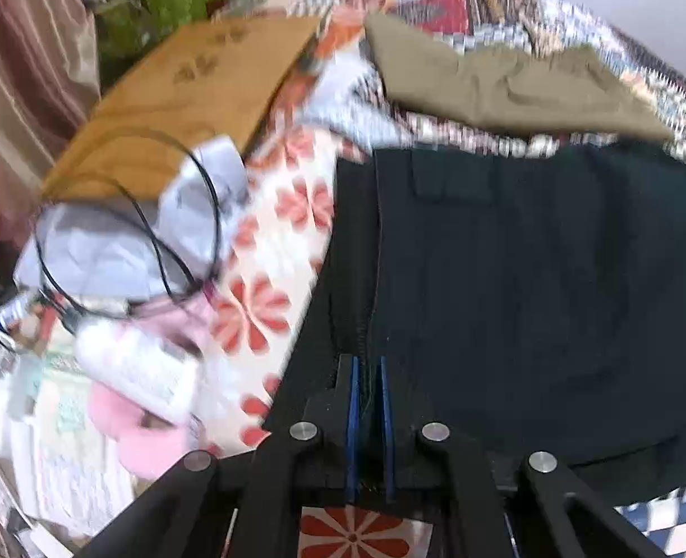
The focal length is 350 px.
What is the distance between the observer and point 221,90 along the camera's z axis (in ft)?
1.307

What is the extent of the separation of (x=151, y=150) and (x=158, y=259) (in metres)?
0.131

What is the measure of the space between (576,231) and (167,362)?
318 millimetres

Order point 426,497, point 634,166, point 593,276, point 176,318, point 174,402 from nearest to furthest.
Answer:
point 426,497 → point 593,276 → point 634,166 → point 174,402 → point 176,318

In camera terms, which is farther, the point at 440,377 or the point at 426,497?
the point at 440,377

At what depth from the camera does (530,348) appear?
11.3cm

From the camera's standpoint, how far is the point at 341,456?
6.9 cm

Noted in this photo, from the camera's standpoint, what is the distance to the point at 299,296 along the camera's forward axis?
162mm

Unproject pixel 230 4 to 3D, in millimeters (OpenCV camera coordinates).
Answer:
(-336, -762, 707)

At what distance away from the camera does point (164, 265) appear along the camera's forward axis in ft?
1.161

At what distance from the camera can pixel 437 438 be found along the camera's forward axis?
6.8 centimetres

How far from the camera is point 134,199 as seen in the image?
321 millimetres

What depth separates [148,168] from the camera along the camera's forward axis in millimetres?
334

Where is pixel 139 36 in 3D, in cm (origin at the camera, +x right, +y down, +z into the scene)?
(-81.3, -92.2, 91.5)

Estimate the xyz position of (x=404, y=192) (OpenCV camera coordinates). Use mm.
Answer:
(32, -46, 179)

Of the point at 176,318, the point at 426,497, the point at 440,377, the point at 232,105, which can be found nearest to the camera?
the point at 426,497

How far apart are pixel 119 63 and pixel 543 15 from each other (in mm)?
1516

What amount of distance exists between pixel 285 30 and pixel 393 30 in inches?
12.58

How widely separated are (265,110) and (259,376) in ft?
1.142

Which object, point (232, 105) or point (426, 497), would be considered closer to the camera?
point (426, 497)

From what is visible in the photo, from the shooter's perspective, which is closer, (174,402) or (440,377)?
(440,377)

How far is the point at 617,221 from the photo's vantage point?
143 millimetres

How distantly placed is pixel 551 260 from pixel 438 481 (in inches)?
5.08
